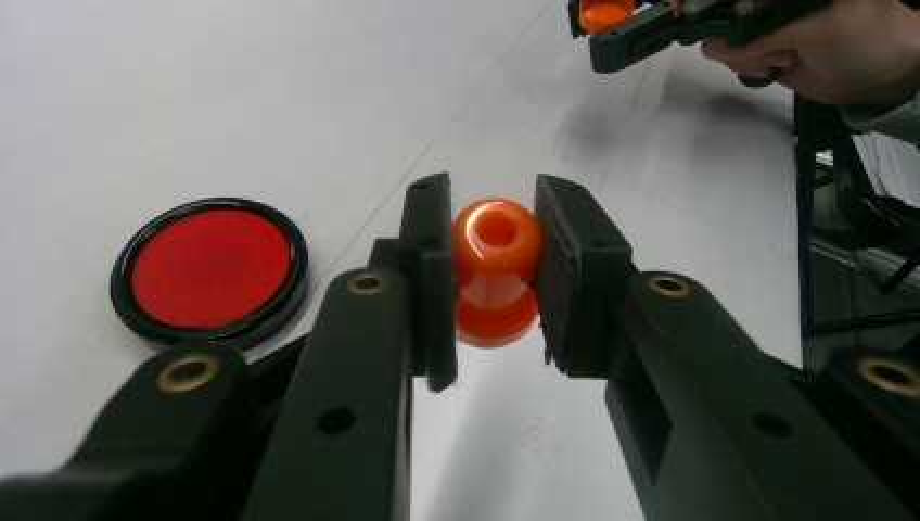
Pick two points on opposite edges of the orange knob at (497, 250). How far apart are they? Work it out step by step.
Actual size ≈ 3.3 cm
Edge pixels: (497, 198), (497, 346)
Apparent size = 346 - 198 = 148 px
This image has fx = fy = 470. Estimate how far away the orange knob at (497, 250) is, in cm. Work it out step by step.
Depth = focal length * actual size / apparent size = 470 * 3.3 / 148 = 10.5 cm
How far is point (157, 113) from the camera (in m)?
0.240
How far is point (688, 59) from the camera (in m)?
0.360
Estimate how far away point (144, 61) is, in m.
0.264
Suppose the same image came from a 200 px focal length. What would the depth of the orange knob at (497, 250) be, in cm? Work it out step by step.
Depth = focal length * actual size / apparent size = 200 * 3.3 / 148 = 4.5 cm
